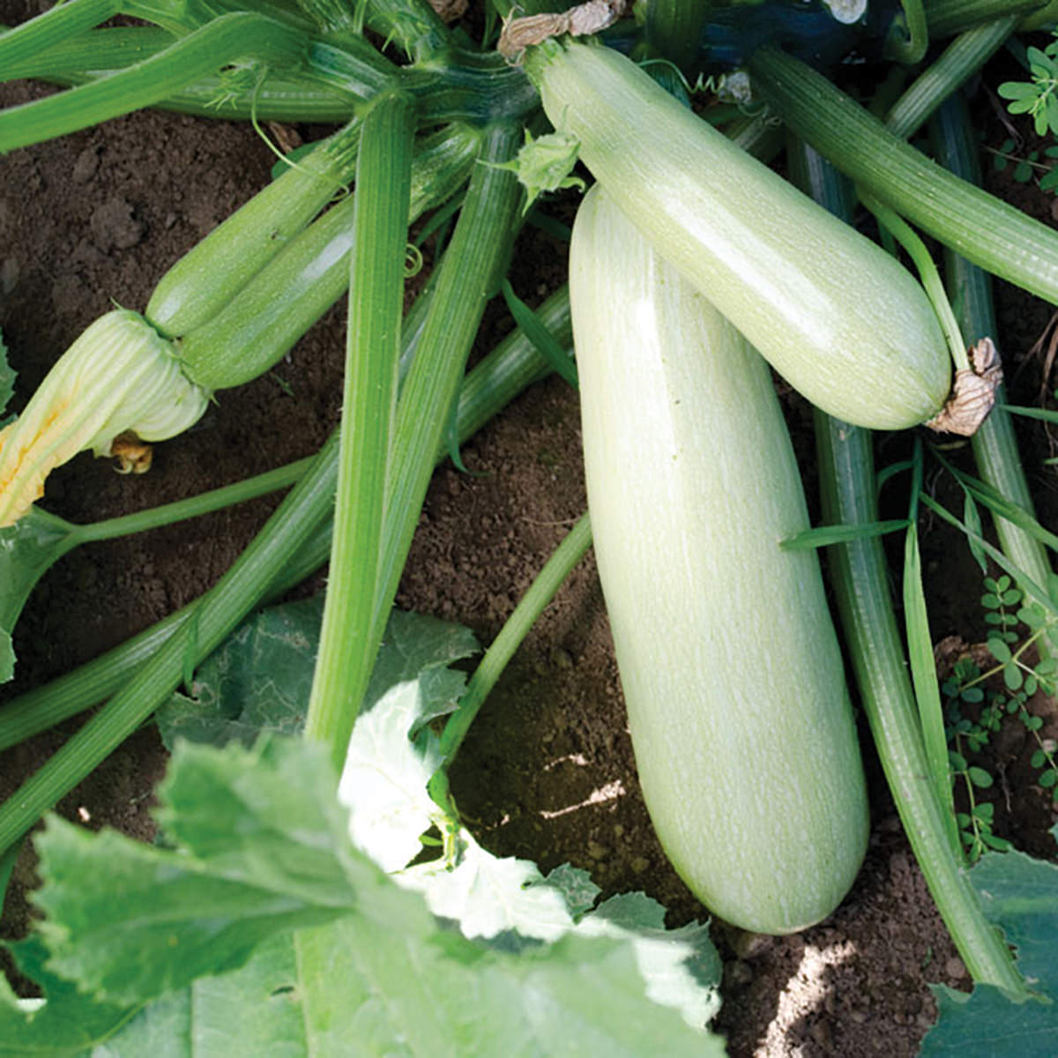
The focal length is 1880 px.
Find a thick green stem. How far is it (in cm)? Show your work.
Position in the image: (890, 665)
Edges: (795, 150), (973, 975)
Apparent span = sqrt((973 - 795)**2 + (975 - 150)**2) = 844 px
True span ~ 22.4 cm
Distance = focal length * true span / apparent span = 1880 * 22.4 / 844 = 49.9 cm
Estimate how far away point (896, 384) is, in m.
0.422
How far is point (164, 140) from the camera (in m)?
0.564
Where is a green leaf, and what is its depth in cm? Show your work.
Position in the image: (485, 874)
Edges: (348, 763), (710, 1014)
Apparent span = sqrt((710 - 348)**2 + (1014 - 763)**2) = 441 px
True span ~ 11.8 cm
Distance = focal length * true span / apparent span = 1880 * 11.8 / 441 = 50.3 cm
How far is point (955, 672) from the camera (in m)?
0.519
